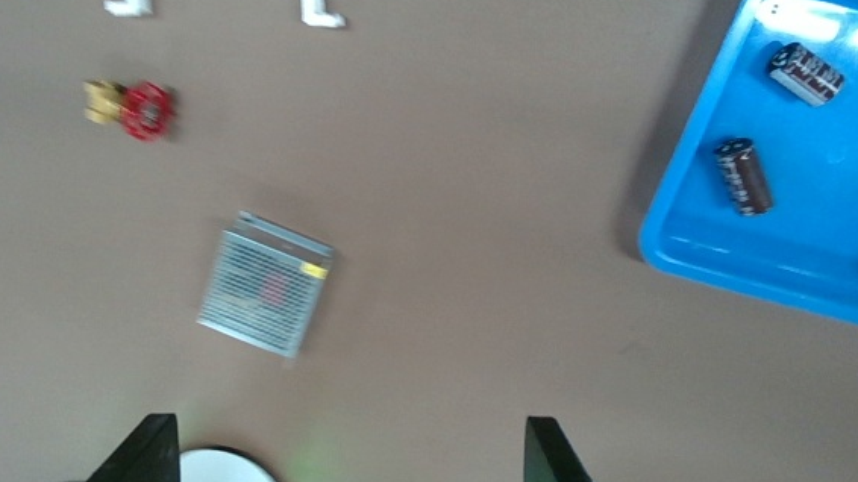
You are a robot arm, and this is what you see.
the dark cylindrical capacitor at pixel (739,162) depth from viewpoint: 18.5 inches
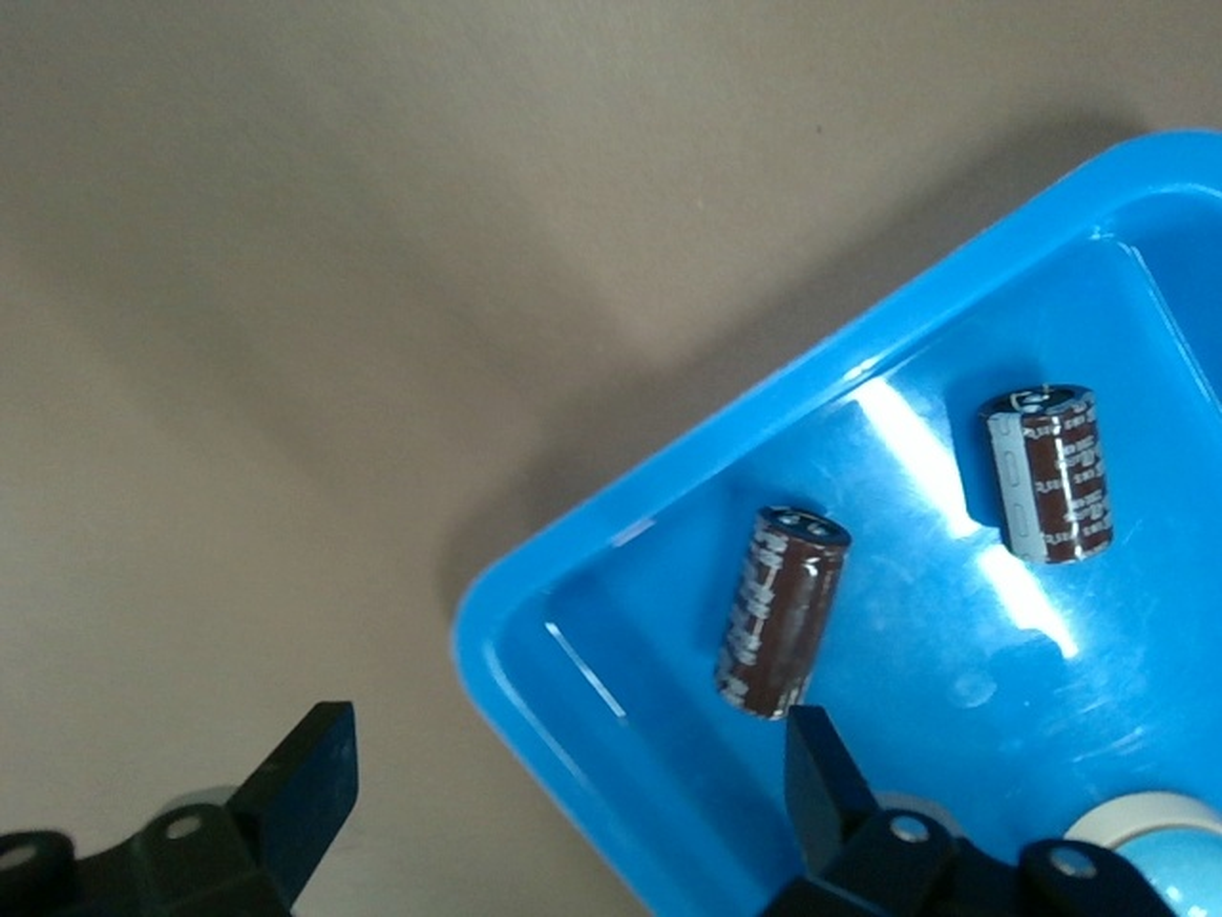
the dark brown cylindrical capacitor at pixel (795,554) depth from viewpoint: 8.4 inches
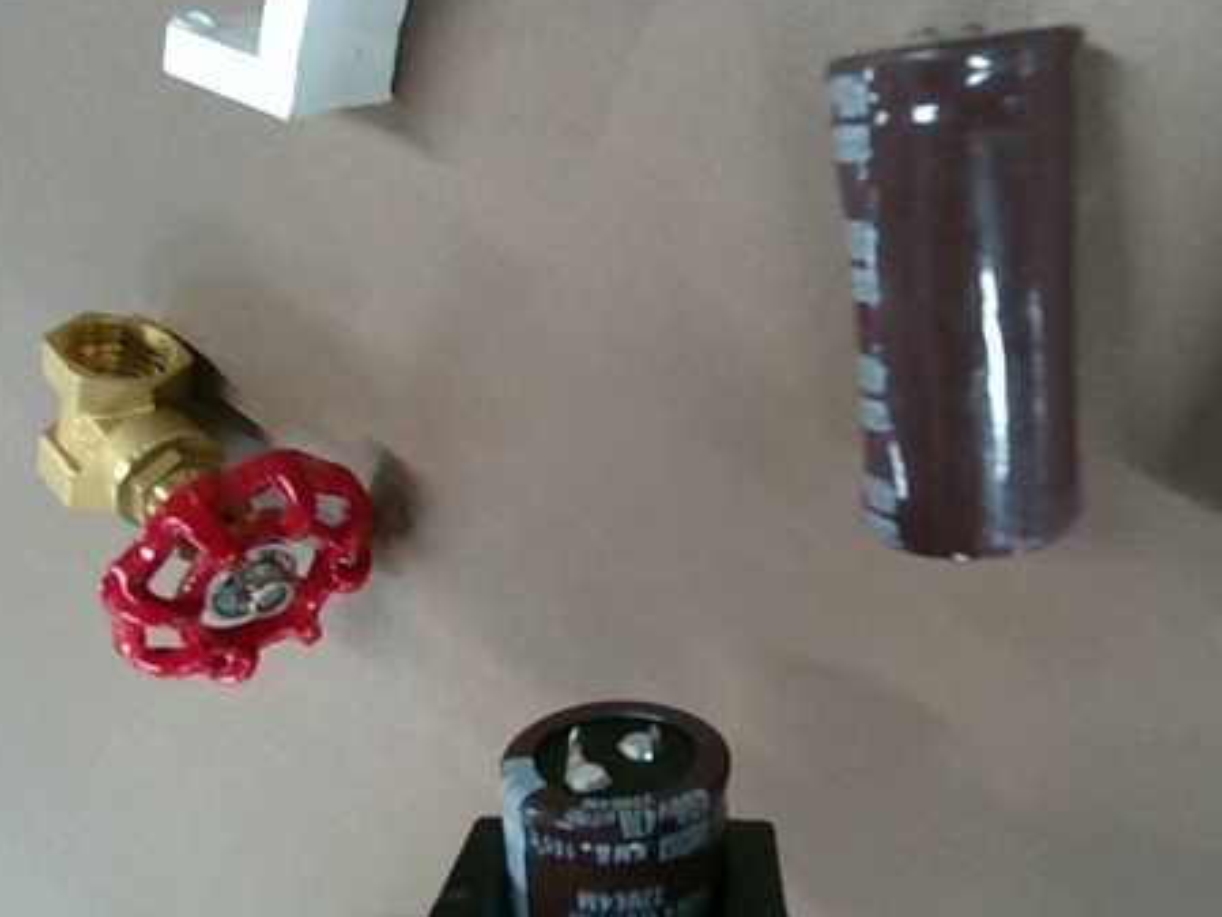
the dark capacitor at pixel (953,131) depth from viewpoint: 4.6 inches
